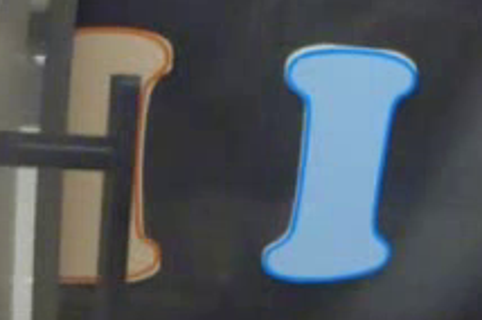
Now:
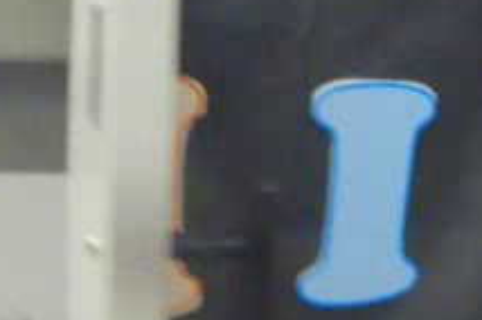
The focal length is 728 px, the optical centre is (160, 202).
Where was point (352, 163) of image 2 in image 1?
[325, 132]
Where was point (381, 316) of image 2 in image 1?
[349, 295]
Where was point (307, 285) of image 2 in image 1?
[272, 257]
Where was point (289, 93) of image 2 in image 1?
[261, 56]
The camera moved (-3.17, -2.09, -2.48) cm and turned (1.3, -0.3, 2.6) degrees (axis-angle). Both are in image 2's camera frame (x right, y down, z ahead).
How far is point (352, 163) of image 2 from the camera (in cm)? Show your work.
In image 1: (325, 132)
Lens distortion: too large to triangulate
Depth ≈ 63.4 cm
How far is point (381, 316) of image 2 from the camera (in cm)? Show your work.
In image 1: (349, 295)
Lens distortion: too large to triangulate
Depth ≈ 66.2 cm
